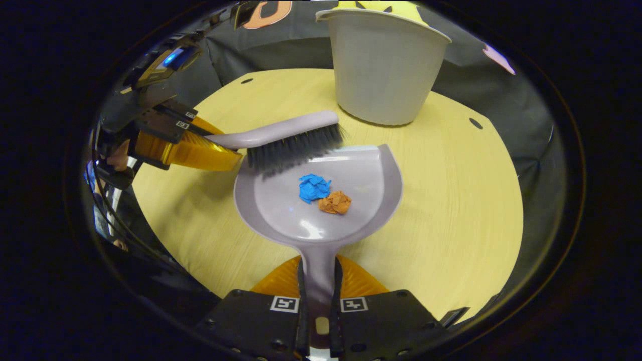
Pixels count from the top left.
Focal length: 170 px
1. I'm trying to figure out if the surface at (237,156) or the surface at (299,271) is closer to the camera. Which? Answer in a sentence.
It looks like the surface at (299,271) is nearer.
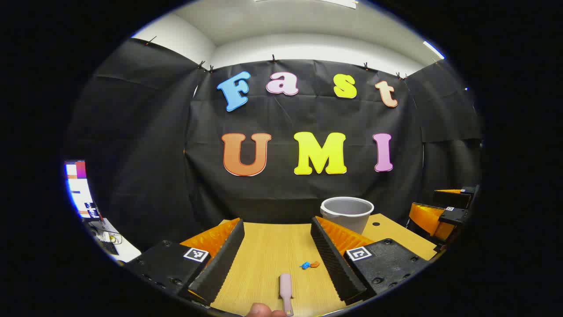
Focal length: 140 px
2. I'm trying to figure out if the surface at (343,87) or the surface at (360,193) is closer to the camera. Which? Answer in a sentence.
It looks like the surface at (360,193) is nearer.
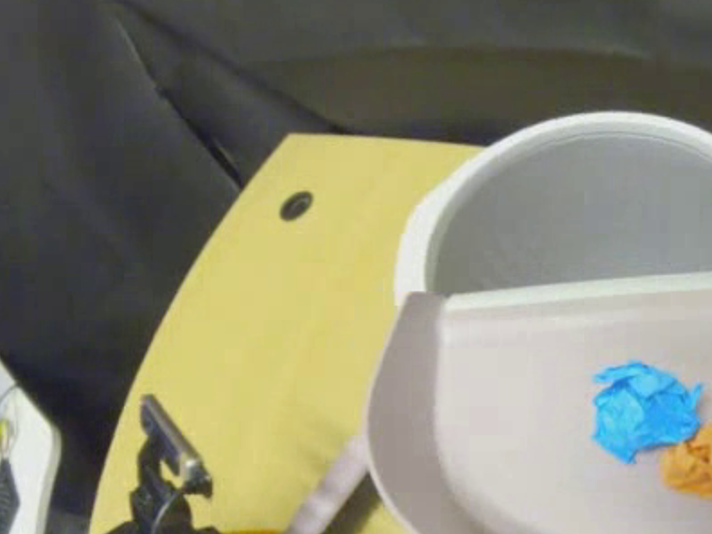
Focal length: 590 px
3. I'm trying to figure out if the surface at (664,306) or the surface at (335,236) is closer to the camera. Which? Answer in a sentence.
It looks like the surface at (664,306) is nearer.
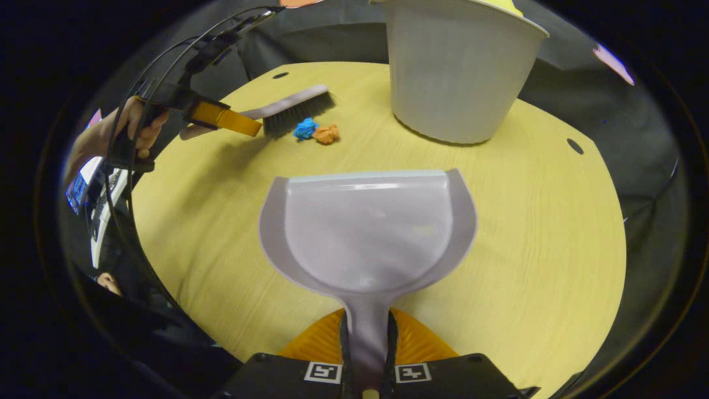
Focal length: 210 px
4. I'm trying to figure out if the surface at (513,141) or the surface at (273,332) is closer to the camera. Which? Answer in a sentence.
It looks like the surface at (273,332) is nearer.
